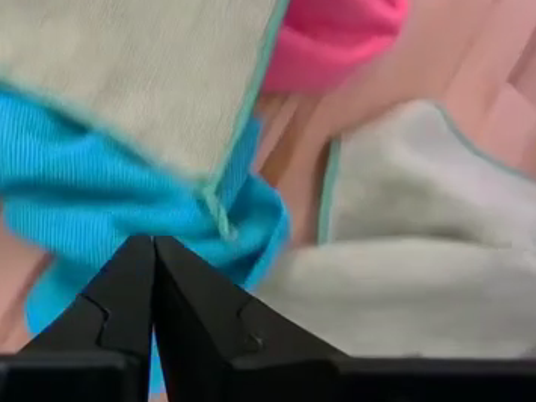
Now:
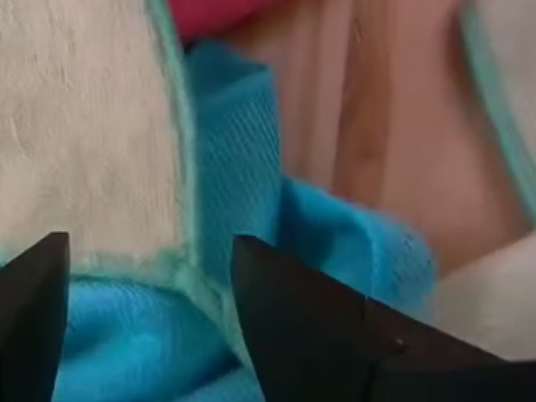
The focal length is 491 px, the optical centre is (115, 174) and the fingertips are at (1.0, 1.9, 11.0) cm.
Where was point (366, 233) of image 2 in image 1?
[281, 211]
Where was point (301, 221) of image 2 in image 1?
[250, 198]
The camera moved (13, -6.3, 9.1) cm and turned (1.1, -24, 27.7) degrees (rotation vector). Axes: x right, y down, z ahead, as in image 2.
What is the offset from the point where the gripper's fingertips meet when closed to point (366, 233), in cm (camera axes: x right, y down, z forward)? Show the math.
Same point in image 1: (281, 211)
Lens distortion: small
Corrected for the turn = (281, 211) rotated by (-1.1, 24, -27.7) degrees = (558, 68)
Disparity in x = 558 - 366 = 192 px
Pixels from centre = 558 - 115 = 443 px
Depth = (focal length · move right - pixels from centre · move ahead) / disparity = (491 · 13 - 443 · 9.1) / 192 = (6383 - 4031.3) / 192 = 2351.7 / 192 = 12.2 cm
Right of the camera = (x - centre x) · depth / focal length = (366 - 115) · 12.2 / 491 = 6.2 cm
Down from the camera = (y - centre y) · depth / focal length = (233 - 174) · 12.2 / 491 = 1.5 cm
Offset = (right, down, depth) - fingertips = (6.2, 1.5, 12.2) - (1.0, 1.9, 11.0) = (5.2, -0.4, 1.2) cm
Between the fingers? no
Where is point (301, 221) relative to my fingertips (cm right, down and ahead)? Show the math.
Same point in image 1: (250, 198)
Lens distortion: small
Corrected for the turn = (250, 198) rotated by (-1.1, 24, -27.7) degrees = (505, 75)
Disparity in x = 505 - 301 = 204 px
Pixels from centre = 505 - 115 = 390 px
Depth = (focal length · move right - pixels from centre · move ahead) / disparity = (491 · 13 - 390 · 9.1) / 204 = (6383 - 3549) / 204 = 2834 / 204 = 13.9 cm
Right of the camera = (x - centre x) · depth / focal length = (301 - 115) · 13.9 / 491 = 5.3 cm
Down from the camera = (y - centre y) · depth / focal length = (221 - 174) · 13.9 / 491 = 1.3 cm
Offset = (right, down, depth) - fingertips = (5.3, 1.3, 13.9) - (1.0, 1.9, 11.0) = (4.3, -0.6, 2.9) cm
Between the fingers? no
